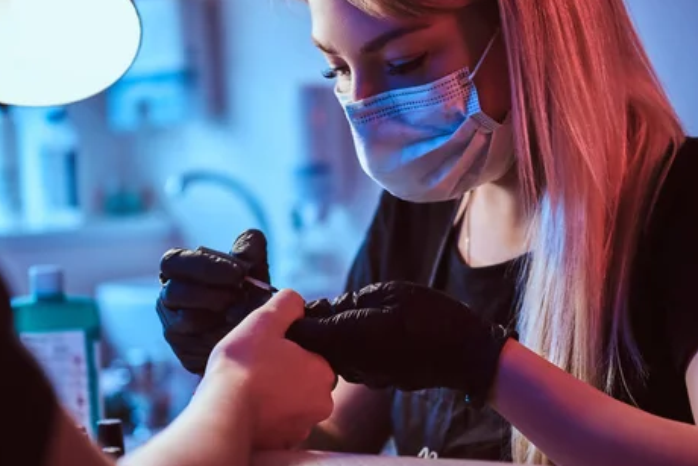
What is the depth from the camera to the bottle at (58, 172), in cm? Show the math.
Edge pixels: (58, 107), (62, 223)
Actual size parallel to the image plane ≈ 36.7 cm
Size in pixels = sqrt((62 - 58)^2 + (223 - 107)^2) = 116 px
Focal length ≈ 990 px
Distance = focal length * actual size / size in pixels = 990 * 36.7 / 116 = 313.2 cm
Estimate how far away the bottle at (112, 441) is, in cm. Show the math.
Edge pixels: (112, 418), (115, 459)
Actual size parallel to the image plane ≈ 4.2 cm
Size in pixels = sqrt((115 - 112)^2 + (459 - 418)^2) = 41 px
Distance = focal length * actual size / size in pixels = 990 * 4.2 / 41 = 101.4 cm
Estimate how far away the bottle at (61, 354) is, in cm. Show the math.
Edge pixels: (12, 301), (96, 427)
Actual size parallel to the image plane ≈ 20.6 cm
Size in pixels = sqrt((96 - 12)^2 + (427 - 301)^2) = 151 px
Distance = focal length * actual size / size in pixels = 990 * 20.6 / 151 = 135.1 cm
